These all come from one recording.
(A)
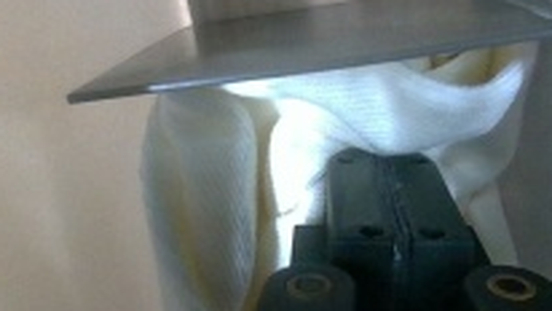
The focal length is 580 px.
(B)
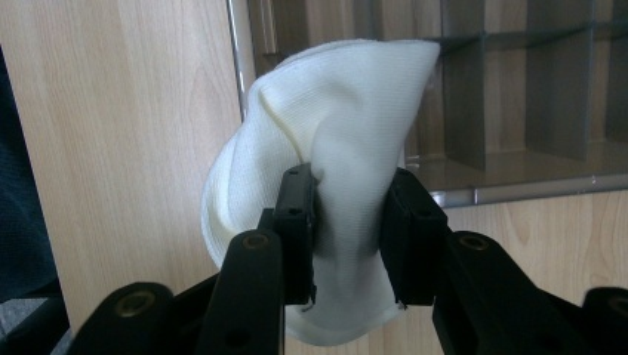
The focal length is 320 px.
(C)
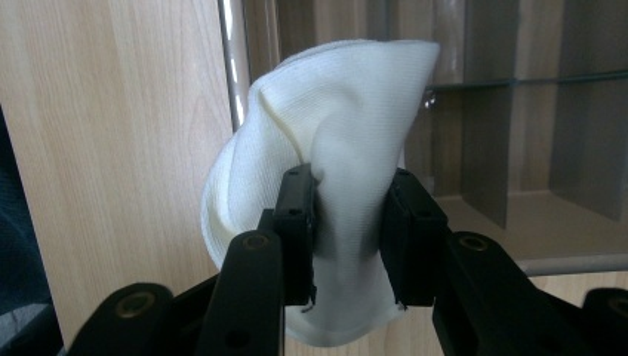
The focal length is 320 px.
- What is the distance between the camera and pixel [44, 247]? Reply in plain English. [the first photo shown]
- The distance from the camera to pixel [44, 247] is 135mm.
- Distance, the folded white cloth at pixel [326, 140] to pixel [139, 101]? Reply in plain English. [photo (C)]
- From the folded white cloth at pixel [326, 140] to pixel [139, 101] it is 157mm.
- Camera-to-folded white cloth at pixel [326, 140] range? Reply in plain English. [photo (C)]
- The folded white cloth at pixel [326, 140] is at a depth of 94mm.
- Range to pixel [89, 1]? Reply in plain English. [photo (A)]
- Looking through the camera, pixel [89, 1] is about 113mm away.
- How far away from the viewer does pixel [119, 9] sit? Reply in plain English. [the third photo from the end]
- The camera is separated from pixel [119, 9] by 113mm.
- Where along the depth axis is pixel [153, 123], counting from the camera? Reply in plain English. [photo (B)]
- The camera sees pixel [153, 123] at a depth of 218mm.
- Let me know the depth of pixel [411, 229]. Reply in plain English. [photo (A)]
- The camera depth at pixel [411, 229] is 79mm.
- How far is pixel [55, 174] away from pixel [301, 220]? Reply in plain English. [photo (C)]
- A string stretched from pixel [55, 174] to pixel [301, 220] would measure 212mm.
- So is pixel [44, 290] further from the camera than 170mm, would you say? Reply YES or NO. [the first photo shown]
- NO
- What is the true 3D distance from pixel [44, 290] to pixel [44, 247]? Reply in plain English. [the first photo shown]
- A string stretched from pixel [44, 290] to pixel [44, 247] would measure 12mm.
